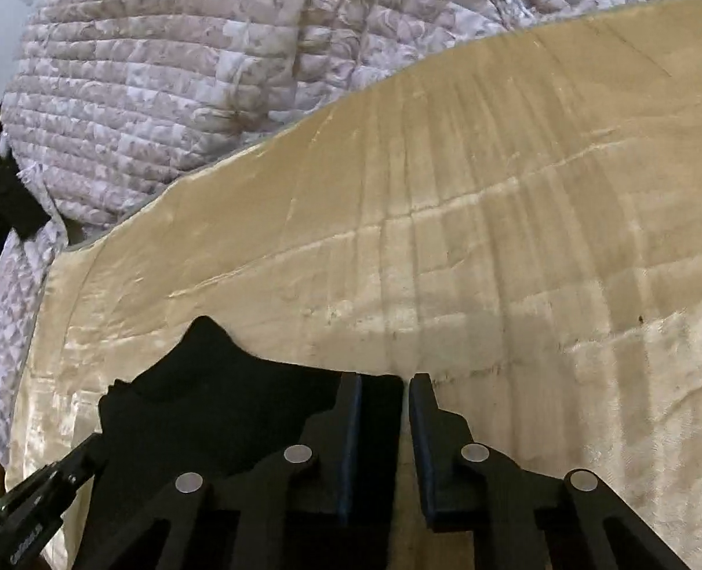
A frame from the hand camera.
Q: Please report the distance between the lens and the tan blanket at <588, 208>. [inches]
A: 4.2 in
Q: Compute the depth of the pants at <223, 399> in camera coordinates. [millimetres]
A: 145 mm
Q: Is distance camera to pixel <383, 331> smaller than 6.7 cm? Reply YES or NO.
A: NO
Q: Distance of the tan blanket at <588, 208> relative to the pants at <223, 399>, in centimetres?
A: 16.8 cm
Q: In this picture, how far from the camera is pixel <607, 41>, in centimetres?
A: 14.5 cm
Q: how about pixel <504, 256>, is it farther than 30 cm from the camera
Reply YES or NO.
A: NO
